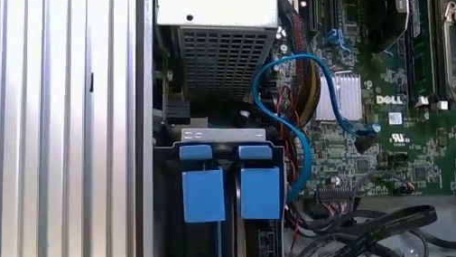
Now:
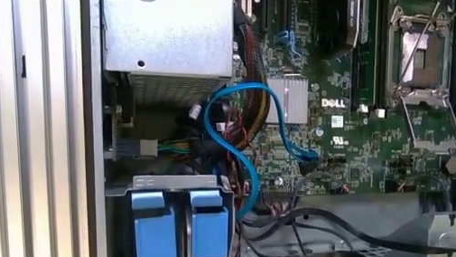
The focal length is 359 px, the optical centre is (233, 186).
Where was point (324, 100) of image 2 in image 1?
[379, 97]
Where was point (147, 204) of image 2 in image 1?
[194, 153]
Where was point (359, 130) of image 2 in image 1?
[421, 127]
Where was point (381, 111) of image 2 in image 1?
[443, 103]
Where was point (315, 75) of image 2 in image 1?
[367, 73]
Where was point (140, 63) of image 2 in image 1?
[189, 18]
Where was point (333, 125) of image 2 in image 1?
[391, 122]
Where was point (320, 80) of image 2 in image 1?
[373, 78]
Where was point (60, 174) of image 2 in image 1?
[118, 176]
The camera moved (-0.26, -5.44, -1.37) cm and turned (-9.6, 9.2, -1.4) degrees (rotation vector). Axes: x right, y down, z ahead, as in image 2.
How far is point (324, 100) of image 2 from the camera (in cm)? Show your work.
Match in image 1: (379, 97)
Lens distortion: small
Corrected for the turn = (379, 97) rotated by (9.6, -9.2, 1.4) degrees = (324, 39)
Parallax in y = 39 - 100 = -61 px
Pixels from centre = 39 - 186 = -147 px
Depth = (focal length × move down - pixels from centre × move ahead) / parallax = (359 × (-5.44) - (-147) × (-1.37)) / (-61) = (-1952.96 - 201.39) / (-61) = -2154.35 / (-61) = 35.3 cm
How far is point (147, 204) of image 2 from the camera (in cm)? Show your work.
Match in image 1: (194, 153)
Lens distortion: small
Corrected for the turn = (194, 153) rotated by (9.6, -9.2, 1.4) degrees = (133, 87)
Parallax in y = 87 - 204 = -117 px
Pixels from centre = 87 - 186 = -99 px
Depth = (focal length × move down - pixels from centre × move ahead) / parallax = (359 × (-5.44) - (-99) × (-1.37)) / (-117) = (-1952.96 - 135.63) / (-117) = -2088.59 / (-117) = 17.9 cm
